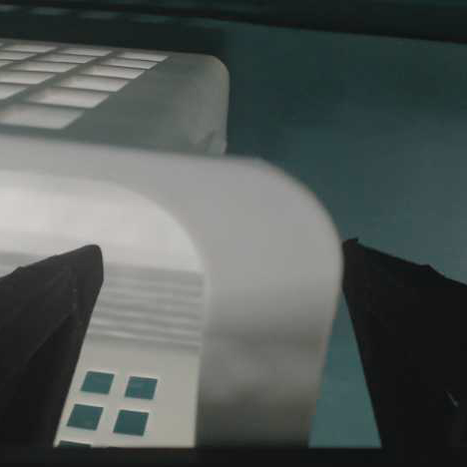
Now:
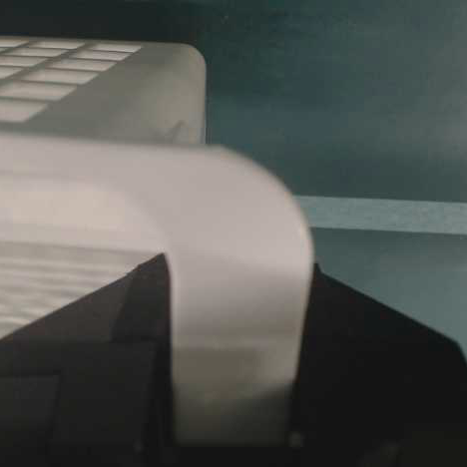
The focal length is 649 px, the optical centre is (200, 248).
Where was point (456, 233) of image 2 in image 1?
out of view
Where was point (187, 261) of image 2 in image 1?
moved
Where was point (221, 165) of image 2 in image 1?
moved
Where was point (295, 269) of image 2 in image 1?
moved
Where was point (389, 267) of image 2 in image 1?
out of view
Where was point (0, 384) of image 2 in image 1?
on the gripper
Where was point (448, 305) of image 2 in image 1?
out of view
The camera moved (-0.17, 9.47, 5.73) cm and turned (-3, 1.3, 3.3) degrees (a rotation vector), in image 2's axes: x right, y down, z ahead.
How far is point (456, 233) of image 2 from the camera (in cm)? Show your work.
In image 1: out of view, so can't triangulate
Depth: about 21.1 cm
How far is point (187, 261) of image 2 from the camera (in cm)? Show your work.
In image 1: it moved, so can't triangulate
Depth: about 8.7 cm
